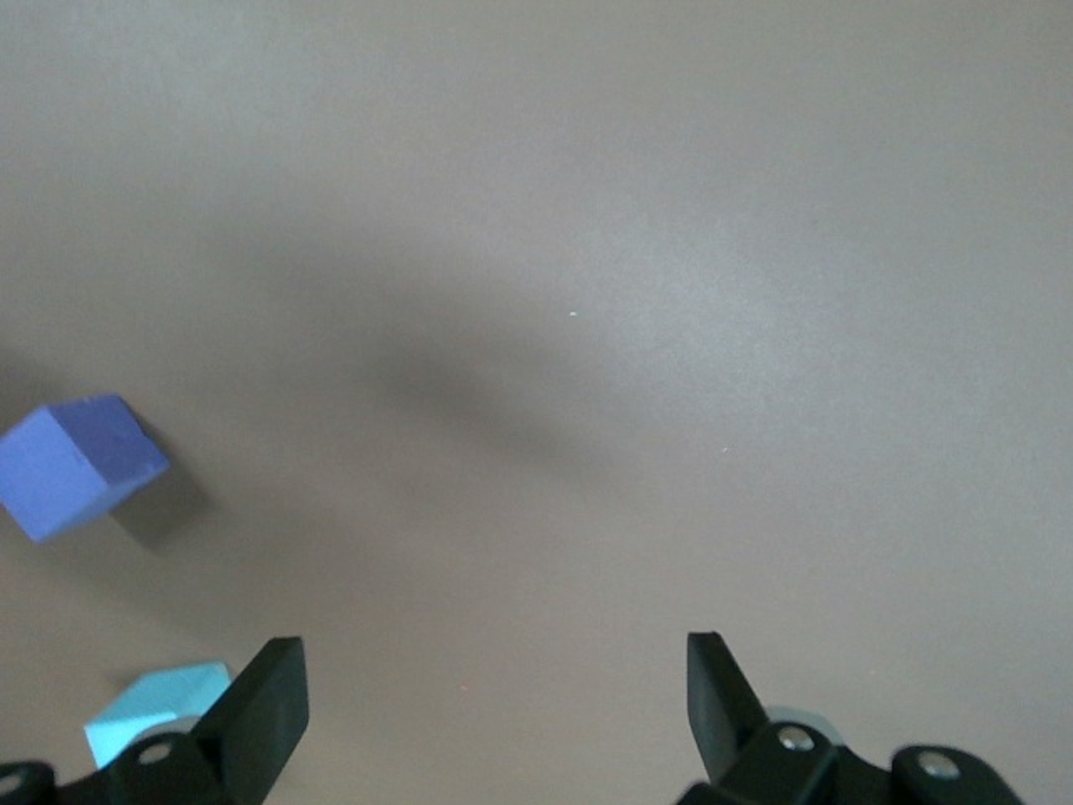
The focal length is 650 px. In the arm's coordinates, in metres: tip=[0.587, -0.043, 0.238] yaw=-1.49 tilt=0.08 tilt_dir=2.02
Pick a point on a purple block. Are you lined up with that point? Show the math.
Purple block: pixel (76, 457)
Spot straight below the gripper: (549, 444)
Offset right in the image ~ -0.266 m
Offset up in the image ~ 0.003 m
Image right, in the arm's axes = (cos(yaw), sin(yaw)) = (cos(-1.49), sin(-1.49)) = (0.081, -0.997)
Image up, in the arm's axes = (-sin(yaw), cos(yaw)) = (0.997, 0.081)
Move = offset right * image right + offset up * image up = -0.266 * (0.081, -0.997) + 0.003 * (0.997, 0.081) = (-0.019, 0.265) m
Goal = tip + move = (0.587, -0.043) + (-0.019, 0.265) = (0.568, 0.222) m
Length of the move = sqrt((-0.019)**2 + 0.265**2) = 0.266 m
Lined up (within 0.02 m)? 0.266 >= 0.02, so no
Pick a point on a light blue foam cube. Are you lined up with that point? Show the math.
Light blue foam cube: pixel (173, 695)
Spot straight below the gripper: (549, 444)
Offset right in the image ~ -0.238 m
Offset up in the image ~ -0.157 m
Image right, in the arm's axes = (cos(yaw), sin(yaw)) = (cos(-1.49), sin(-1.49)) = (0.081, -0.997)
Image up, in the arm's axes = (-sin(yaw), cos(yaw)) = (0.997, 0.081)
Move = offset right * image right + offset up * image up = -0.238 * (0.081, -0.997) + (-0.157) * (0.997, 0.081) = (-0.176, 0.225) m
Goal = tip + move = (0.587, -0.043) + (-0.176, 0.225) = (0.411, 0.182) m
Length of the move = sqrt((-0.176)**2 + 0.225**2) = 0.286 m
Lined up (within 0.02 m)? 0.286 >= 0.02, so no
